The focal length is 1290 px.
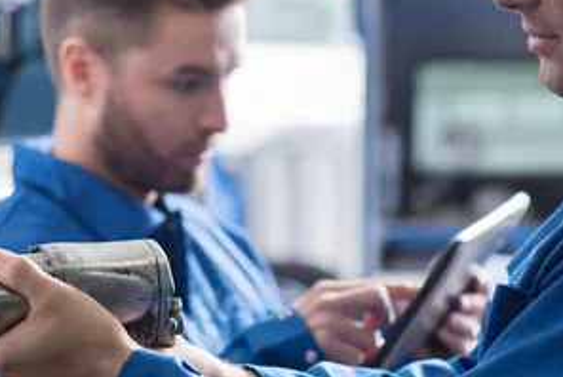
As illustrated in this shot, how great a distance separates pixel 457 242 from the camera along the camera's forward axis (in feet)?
5.35

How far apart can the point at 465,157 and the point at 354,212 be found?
0.87 meters

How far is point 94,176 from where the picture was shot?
183cm

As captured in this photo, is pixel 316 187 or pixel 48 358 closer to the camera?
pixel 48 358

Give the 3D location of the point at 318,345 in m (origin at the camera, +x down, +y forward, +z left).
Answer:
(0.22, 1.78, -0.05)

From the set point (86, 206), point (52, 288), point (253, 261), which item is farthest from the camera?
point (253, 261)

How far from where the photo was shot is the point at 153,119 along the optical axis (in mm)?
1953

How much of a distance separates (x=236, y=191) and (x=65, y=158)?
1.54 m

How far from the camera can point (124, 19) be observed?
1972 mm

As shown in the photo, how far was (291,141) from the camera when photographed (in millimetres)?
4301

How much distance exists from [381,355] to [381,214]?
5.50 ft

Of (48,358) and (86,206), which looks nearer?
(48,358)

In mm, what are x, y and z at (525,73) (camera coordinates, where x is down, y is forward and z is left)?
(-301, 3400, -640)

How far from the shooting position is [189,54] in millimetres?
1975

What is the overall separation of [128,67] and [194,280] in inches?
13.4

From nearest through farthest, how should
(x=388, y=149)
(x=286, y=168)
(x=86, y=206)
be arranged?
(x=86, y=206) → (x=388, y=149) → (x=286, y=168)

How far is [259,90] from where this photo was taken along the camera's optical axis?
4.61m

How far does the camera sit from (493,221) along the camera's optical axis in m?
1.78

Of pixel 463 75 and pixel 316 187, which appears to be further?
pixel 316 187

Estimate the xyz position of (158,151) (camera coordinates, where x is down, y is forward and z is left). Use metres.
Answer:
(-0.06, 1.95, 0.18)

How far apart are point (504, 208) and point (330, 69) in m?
2.84

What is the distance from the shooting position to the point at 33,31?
9.68ft

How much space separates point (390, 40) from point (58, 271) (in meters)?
2.56
